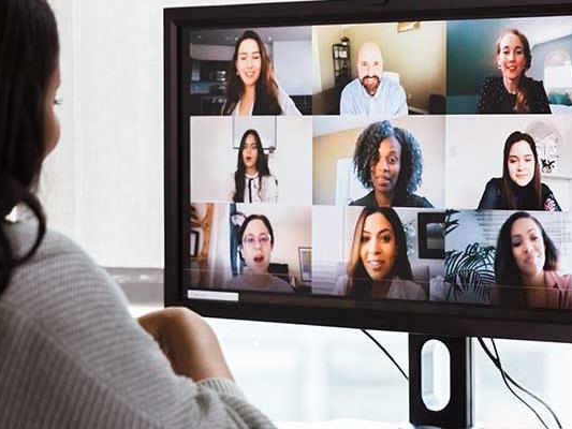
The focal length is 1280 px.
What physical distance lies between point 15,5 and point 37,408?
1.02 ft

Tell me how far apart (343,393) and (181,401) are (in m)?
1.06

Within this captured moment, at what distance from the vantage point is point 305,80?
62.7 inches

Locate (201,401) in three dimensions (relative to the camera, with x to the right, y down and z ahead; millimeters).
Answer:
(-73, 161, 1100)

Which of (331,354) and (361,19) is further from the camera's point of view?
(331,354)

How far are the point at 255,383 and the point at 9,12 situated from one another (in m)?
1.21

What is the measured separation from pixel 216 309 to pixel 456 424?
348mm

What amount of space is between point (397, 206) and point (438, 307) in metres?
0.13

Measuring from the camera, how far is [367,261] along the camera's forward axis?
1575mm

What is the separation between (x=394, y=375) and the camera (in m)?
2.04

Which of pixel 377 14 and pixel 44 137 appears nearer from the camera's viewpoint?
pixel 44 137

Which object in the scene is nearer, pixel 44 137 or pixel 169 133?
pixel 44 137

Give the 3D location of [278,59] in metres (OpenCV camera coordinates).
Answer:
(-0.01, -0.20, 1.61)

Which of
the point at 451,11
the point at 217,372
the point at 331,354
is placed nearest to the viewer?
the point at 217,372

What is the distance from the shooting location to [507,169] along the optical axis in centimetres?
148

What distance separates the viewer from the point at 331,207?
1586 mm

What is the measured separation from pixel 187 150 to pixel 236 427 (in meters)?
0.65

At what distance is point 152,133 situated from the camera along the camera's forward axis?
6.74 ft

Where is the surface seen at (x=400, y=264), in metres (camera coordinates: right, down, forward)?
(0.14, 0.06, 1.56)

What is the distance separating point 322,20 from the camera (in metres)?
1.59

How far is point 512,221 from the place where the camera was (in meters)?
1.49

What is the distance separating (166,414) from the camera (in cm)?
99

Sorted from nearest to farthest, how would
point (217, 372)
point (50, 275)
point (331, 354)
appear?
point (50, 275), point (217, 372), point (331, 354)
